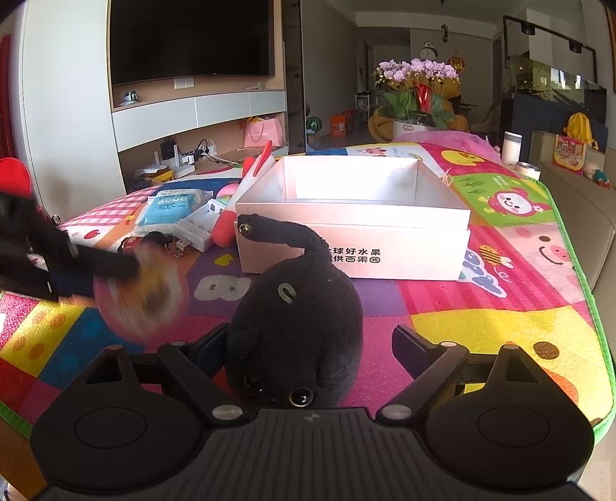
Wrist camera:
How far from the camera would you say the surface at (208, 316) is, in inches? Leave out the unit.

8.3

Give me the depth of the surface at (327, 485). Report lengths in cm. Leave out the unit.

3.7

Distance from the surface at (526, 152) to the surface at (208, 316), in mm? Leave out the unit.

2353

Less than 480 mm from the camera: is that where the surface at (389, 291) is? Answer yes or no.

Yes.

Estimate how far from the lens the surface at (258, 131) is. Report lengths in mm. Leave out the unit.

2182

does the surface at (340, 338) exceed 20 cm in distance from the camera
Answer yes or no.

No.

